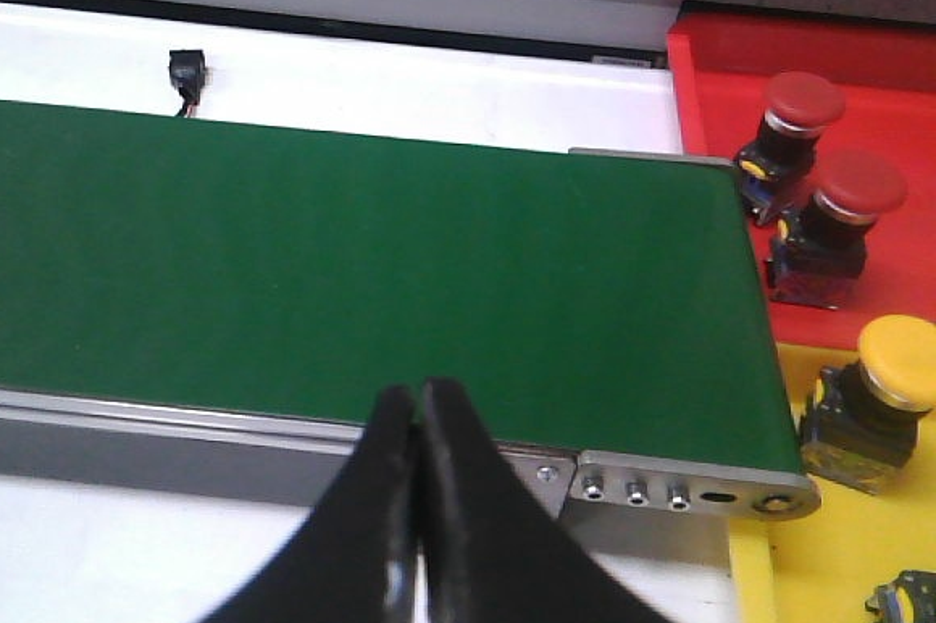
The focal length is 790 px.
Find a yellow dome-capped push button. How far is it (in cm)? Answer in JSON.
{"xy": [898, 342], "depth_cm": 29.2}
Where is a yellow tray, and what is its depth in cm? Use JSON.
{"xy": [804, 573], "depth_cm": 31.0}
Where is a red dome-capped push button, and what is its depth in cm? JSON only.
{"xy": [804, 100], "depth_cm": 38.5}
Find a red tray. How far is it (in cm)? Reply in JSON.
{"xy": [727, 54], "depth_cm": 51.5}
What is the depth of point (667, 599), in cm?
30.4
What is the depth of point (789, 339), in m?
0.379
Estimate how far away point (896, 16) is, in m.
0.474
